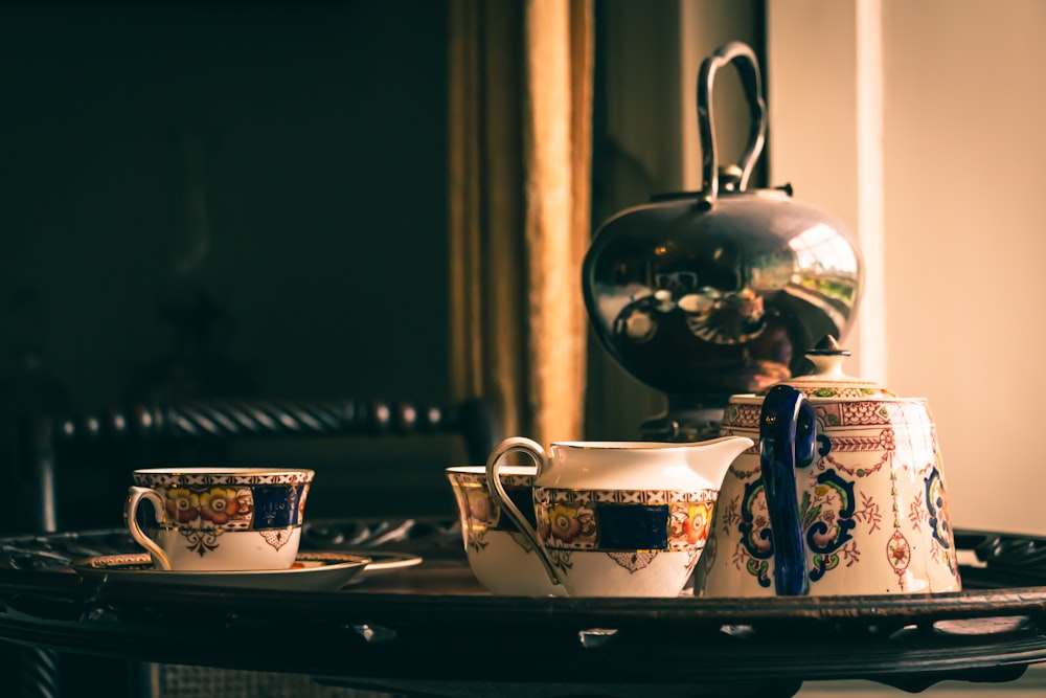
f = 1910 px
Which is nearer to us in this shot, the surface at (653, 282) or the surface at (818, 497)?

The surface at (818, 497)

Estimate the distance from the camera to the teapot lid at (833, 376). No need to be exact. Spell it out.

Nine hundred ninety-seven millimetres

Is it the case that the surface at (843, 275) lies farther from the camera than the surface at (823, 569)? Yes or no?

Yes

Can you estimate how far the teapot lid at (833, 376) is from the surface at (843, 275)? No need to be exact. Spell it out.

Two hundred twenty millimetres

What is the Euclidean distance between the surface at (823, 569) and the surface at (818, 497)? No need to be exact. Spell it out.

Thirty-six millimetres

